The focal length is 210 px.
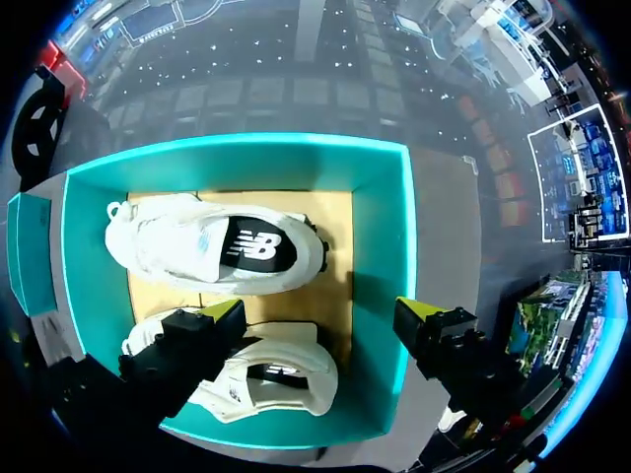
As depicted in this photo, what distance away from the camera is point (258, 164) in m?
0.172

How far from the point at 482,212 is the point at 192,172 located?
48.7 centimetres

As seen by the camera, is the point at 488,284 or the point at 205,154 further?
the point at 488,284

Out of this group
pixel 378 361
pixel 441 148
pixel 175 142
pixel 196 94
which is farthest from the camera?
pixel 441 148

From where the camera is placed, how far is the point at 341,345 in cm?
26.9

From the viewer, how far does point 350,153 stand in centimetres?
15.4

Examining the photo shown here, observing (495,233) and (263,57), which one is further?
(495,233)

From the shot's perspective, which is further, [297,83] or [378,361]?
[297,83]

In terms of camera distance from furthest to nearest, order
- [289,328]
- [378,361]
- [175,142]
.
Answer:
[289,328]
[378,361]
[175,142]

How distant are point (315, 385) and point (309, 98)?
0.378 meters

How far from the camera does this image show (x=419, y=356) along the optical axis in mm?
75

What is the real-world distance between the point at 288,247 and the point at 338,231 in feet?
0.282

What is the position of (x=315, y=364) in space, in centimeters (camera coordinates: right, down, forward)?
(-0.4, 13.3, 17.1)

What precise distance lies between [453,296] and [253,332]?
33.5cm

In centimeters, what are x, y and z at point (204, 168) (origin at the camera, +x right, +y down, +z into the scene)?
(-10.7, -5.5, 16.8)

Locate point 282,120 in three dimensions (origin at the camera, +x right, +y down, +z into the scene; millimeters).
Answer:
(-56, -159, 279)

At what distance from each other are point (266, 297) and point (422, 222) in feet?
0.844

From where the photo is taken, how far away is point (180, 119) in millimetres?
253

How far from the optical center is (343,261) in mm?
275

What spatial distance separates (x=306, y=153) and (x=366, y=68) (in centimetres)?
31.0

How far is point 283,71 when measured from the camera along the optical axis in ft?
0.929

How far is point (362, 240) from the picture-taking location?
0.242 meters

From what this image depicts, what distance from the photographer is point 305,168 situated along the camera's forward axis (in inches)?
7.42
